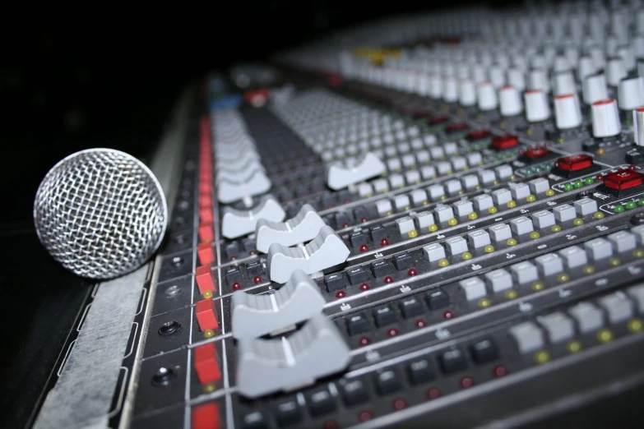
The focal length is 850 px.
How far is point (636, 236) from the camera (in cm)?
28.2
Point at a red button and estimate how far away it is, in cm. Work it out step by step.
Location: (575, 162)
Opposite edges: (555, 164), (592, 160)
Span in pixels = sqrt((592 - 555)^2 + (164 - 160)^2) = 37 px
Physical span ≈ 1.5 cm
Depth = focal length * physical span / span in pixels = 850 * 1.5 / 37 = 34.5 cm
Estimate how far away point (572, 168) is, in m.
0.34
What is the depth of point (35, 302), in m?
0.35
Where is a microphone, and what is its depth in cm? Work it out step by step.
Location: (99, 213)
Opposite edges: (35, 196), (164, 229)
Span in pixels = sqrt((164 - 35)^2 + (229 - 196)^2) = 133 px
Physical span ≈ 5.3 cm
Depth = focal length * physical span / span in pixels = 850 * 5.3 / 133 = 33.9 cm
